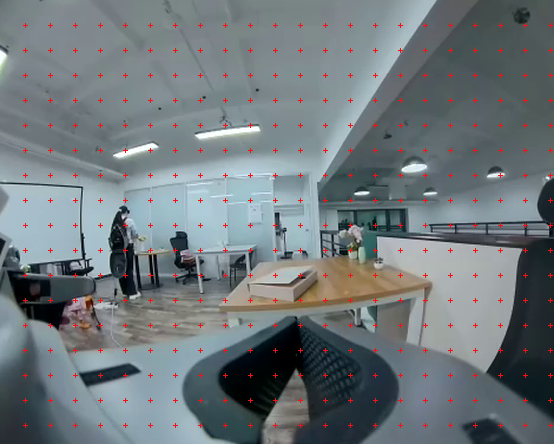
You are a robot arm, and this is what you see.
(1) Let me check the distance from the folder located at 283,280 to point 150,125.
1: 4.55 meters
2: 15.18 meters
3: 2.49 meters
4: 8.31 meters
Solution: 1
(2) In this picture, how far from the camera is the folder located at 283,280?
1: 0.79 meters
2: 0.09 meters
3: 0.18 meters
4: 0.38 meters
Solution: 1
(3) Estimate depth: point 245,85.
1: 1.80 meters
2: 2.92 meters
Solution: 2
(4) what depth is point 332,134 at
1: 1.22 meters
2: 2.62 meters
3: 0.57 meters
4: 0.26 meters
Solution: 2
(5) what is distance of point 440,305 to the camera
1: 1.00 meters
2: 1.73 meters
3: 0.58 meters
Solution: 3
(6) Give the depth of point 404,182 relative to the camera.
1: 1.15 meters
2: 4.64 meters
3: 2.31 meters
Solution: 2
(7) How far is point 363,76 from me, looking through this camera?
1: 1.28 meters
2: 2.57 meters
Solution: 1
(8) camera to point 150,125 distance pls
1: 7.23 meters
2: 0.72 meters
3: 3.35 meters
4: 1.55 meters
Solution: 3
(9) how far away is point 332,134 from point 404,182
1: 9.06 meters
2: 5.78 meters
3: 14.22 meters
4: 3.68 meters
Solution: 4
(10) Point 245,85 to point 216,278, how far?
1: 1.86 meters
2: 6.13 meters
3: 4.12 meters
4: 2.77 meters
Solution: 3
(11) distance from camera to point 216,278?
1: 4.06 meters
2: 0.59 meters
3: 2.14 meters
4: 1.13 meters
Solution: 1
